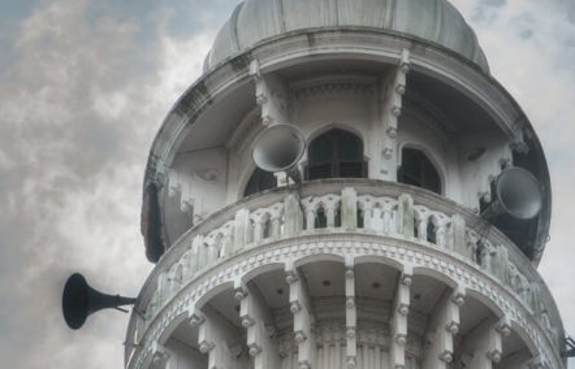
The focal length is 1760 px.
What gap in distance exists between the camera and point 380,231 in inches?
973

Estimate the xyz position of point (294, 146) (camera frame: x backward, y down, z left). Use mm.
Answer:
(-25553, -556, -103)

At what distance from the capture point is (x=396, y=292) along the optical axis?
24.8 m

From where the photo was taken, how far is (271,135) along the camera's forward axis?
25.7 meters

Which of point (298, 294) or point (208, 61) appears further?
point (208, 61)

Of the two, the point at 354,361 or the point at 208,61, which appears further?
the point at 208,61

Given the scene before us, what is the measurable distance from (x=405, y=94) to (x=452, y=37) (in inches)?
64.4

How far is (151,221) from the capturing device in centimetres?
2827

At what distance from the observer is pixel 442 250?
973 inches

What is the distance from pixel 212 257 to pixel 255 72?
332 cm

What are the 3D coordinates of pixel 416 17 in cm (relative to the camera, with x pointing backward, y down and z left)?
(-2838, -270, -209)

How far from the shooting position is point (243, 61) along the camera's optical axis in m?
27.3

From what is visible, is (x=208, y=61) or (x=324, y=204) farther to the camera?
(x=208, y=61)

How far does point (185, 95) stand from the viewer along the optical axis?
2776cm

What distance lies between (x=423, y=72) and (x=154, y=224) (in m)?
4.98

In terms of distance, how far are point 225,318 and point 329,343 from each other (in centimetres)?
157

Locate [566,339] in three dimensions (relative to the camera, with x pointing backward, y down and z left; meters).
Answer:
(-26.60, 2.35, -4.22)

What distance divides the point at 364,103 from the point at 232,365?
5.13 meters

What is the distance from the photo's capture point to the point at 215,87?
27550mm

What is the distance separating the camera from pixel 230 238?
2539 centimetres

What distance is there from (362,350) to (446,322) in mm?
1252
